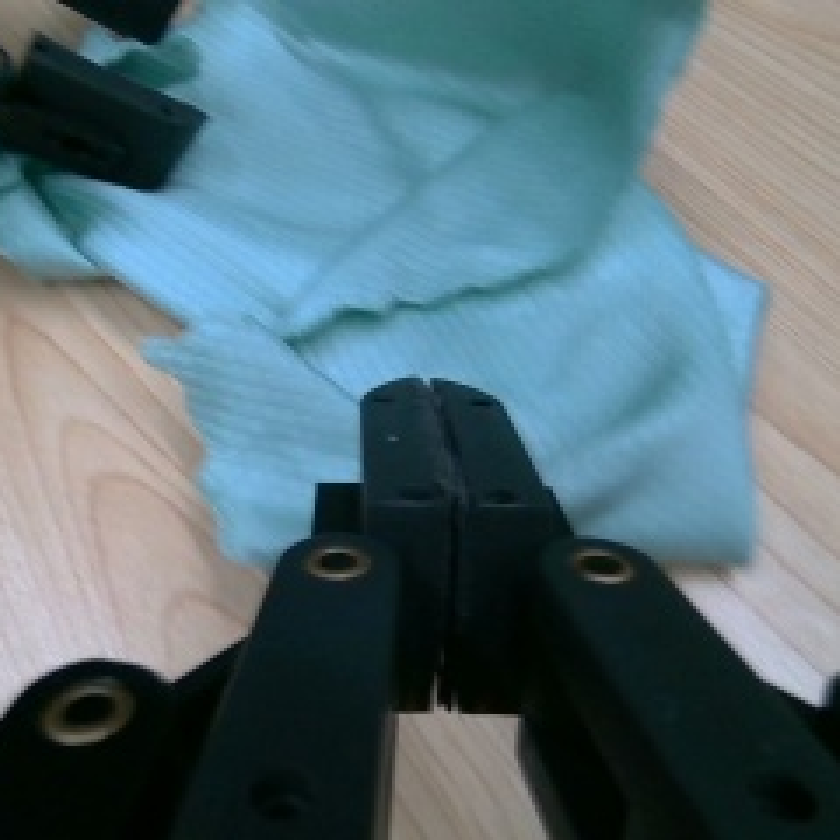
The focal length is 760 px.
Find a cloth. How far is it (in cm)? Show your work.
Pixel: (463, 229)
Opposite edges: (120, 283), (754, 283)
Apparent size = 754 - 120 = 634 px
True size ≈ 13.3 cm
Depth = focal length × true size / apparent size = 760 × 13.3 / 634 = 15.9 cm
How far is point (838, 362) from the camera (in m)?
0.157
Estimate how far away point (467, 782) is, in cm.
12.2
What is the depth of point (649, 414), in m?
0.126
